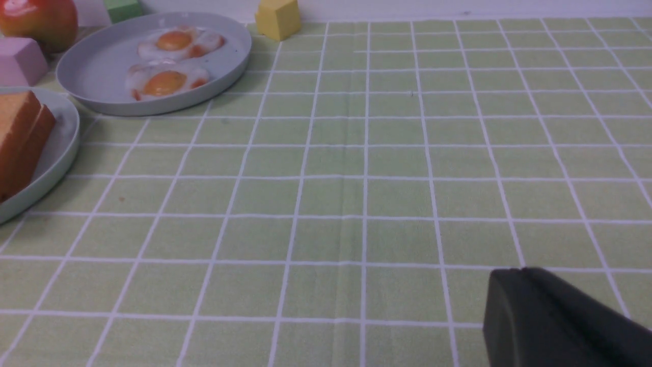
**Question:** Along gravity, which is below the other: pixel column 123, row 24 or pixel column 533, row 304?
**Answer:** pixel column 123, row 24

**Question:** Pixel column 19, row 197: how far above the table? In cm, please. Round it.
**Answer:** 2

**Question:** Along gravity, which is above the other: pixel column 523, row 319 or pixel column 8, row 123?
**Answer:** pixel column 523, row 319

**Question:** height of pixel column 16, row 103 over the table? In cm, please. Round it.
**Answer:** 5

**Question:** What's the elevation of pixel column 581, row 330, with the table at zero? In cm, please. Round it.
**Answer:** 15

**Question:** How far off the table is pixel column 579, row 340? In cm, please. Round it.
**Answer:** 16

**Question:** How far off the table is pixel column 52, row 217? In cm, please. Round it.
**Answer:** 0

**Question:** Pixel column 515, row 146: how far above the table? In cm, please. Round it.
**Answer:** 0

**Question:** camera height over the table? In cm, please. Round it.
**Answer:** 23

